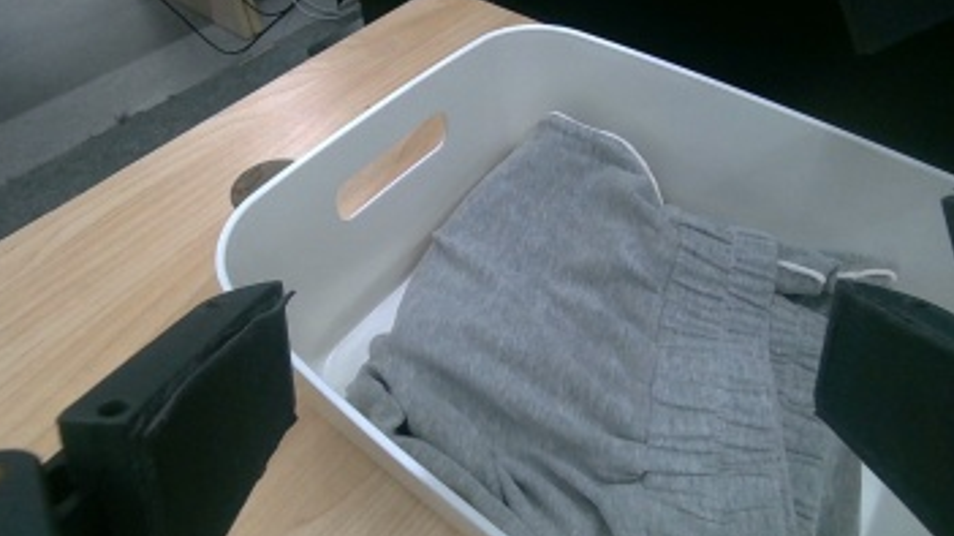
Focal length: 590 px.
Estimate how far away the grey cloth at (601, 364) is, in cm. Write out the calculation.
Real size: about 20.0 cm
Edges: (420, 266), (857, 504)
Apparent size = sqrt((857 - 420)^2 + (504 - 266)^2) = 498 px
Distance from the camera = focal length * real size / apparent size = 590 * 20.0 / 498 = 23.7 cm
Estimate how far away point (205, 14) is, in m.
1.55
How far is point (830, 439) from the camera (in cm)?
22.2
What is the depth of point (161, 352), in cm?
7.0
